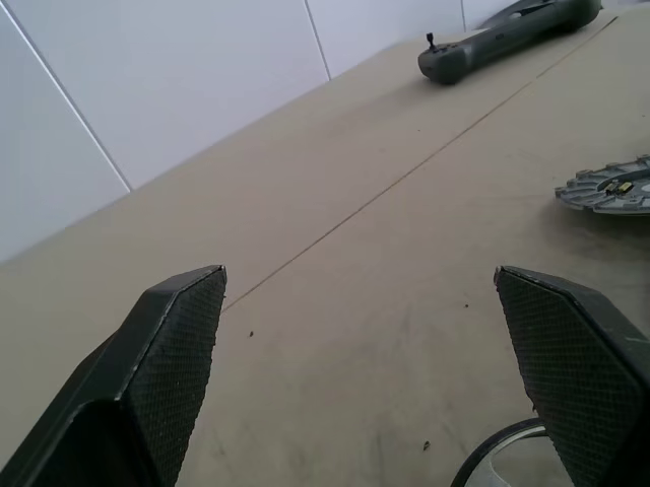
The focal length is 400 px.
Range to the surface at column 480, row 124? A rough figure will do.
~34 centimeters
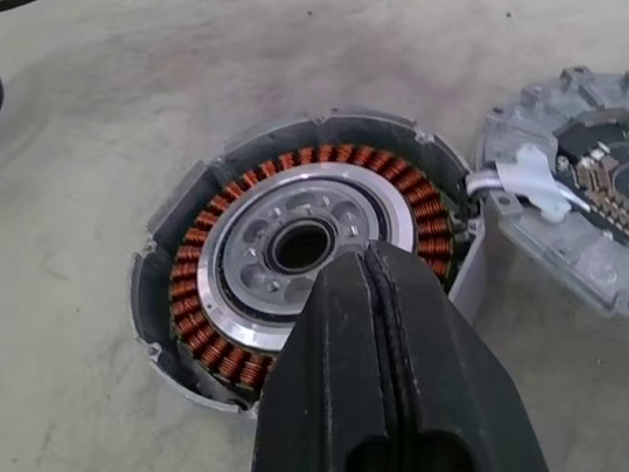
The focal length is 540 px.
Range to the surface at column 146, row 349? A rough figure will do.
~14 centimeters
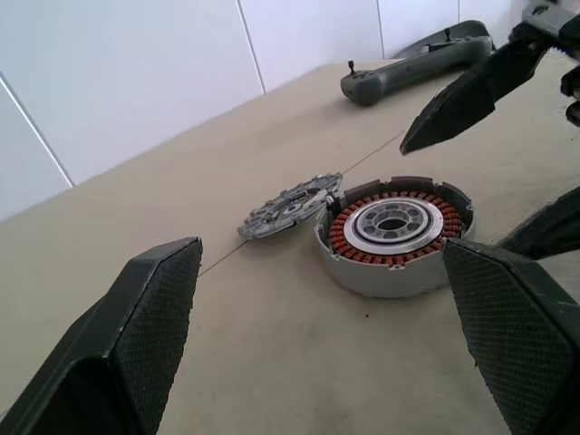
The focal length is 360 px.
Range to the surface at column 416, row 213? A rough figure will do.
~21 centimeters
